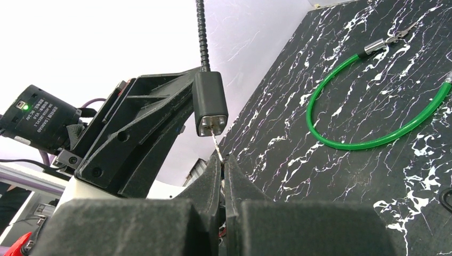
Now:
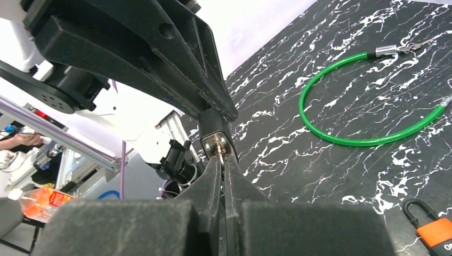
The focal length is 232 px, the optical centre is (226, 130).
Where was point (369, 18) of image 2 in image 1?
[351, 22]
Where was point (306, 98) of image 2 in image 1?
[313, 114]
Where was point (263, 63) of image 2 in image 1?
[267, 93]
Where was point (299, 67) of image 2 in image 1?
[299, 86]
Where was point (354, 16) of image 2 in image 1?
[337, 24]
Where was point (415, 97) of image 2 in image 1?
[418, 82]
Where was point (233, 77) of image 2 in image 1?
[244, 113]
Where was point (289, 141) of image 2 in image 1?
[306, 160]
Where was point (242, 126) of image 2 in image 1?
[261, 156]
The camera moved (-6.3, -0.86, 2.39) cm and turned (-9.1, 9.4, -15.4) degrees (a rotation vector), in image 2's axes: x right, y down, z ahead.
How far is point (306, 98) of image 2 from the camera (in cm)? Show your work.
In image 1: (313, 114)
Lens distortion: small
Corrected for the turn = (313, 114) rotated by (9.1, -9.4, 15.4) degrees = (279, 97)
Parallax in x = 279 - 306 = -27 px
Pixels from centre = 279 - 226 = 53 px
Depth = (focal length × move right - pixels from centre × move ahead) / parallax = (232 × (-6.3) - 53 × 2.39) / (-27) = (-1461.6 - 126.67) / (-27) = -1588.27 / (-27) = 58.8 cm
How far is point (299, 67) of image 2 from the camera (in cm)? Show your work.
In image 1: (299, 86)
Lens distortion: small
Corrected for the turn = (299, 86) rotated by (9.1, -9.4, 15.4) degrees = (275, 66)
Parallax in x = 275 - 299 = -24 px
Pixels from centre = 275 - 226 = 49 px
Depth = (focal length × move right - pixels from centre × move ahead) / parallax = (232 × (-6.3) - 49 × 2.39) / (-24) = (-1461.6 - 117.11) / (-24) = -1578.71 / (-24) = 65.8 cm
